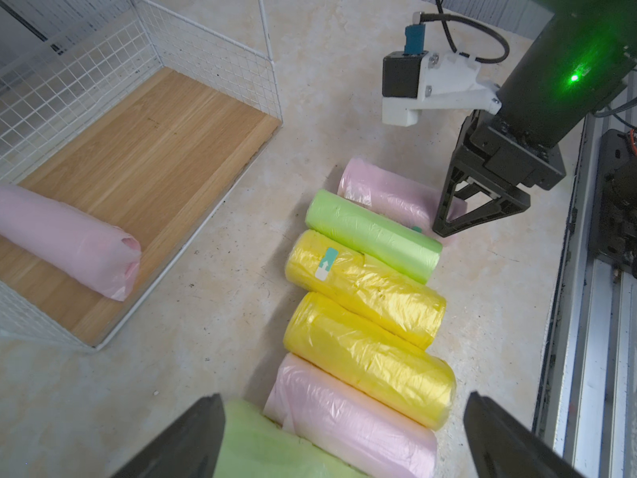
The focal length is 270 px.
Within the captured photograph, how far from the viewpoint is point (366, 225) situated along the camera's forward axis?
0.240m

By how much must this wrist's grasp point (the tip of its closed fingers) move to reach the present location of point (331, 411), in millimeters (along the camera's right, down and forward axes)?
(2, 60, 93)

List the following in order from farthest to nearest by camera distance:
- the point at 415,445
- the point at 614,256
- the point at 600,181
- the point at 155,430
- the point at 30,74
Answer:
the point at 30,74 > the point at 600,181 > the point at 614,256 > the point at 155,430 > the point at 415,445

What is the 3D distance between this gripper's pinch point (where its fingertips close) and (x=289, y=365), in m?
0.115

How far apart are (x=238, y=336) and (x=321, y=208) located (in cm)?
13.3

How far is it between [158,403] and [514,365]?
0.315 m

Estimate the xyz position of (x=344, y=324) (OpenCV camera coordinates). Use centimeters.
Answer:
(2.2, 6.3, 20.6)

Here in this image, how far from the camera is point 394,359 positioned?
0.630 feet

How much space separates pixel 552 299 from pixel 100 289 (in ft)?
1.383

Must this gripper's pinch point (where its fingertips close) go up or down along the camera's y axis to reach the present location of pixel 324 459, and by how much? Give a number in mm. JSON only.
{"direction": "down", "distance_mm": 78}

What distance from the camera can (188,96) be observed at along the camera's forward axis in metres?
0.358

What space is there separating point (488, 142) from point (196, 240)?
0.270 metres

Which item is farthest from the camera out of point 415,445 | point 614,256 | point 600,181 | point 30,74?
point 30,74

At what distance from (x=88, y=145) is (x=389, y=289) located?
0.363 meters

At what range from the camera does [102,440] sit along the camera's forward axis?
214 mm

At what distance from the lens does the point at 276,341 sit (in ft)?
0.797

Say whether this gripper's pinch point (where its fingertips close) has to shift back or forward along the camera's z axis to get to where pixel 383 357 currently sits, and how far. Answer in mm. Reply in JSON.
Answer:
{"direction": "forward", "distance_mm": 101}

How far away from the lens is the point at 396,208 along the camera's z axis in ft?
0.849

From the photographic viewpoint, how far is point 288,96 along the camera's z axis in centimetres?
37.6

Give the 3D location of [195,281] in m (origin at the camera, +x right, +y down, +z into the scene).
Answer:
(-0.118, 0.040, 0.268)

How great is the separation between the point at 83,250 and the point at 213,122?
190mm

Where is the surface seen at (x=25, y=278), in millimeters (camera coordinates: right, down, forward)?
(-263, 34, 261)

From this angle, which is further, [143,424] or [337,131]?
[337,131]

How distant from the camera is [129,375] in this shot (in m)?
0.234

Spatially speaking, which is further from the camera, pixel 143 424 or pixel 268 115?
pixel 268 115

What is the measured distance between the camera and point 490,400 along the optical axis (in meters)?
0.083
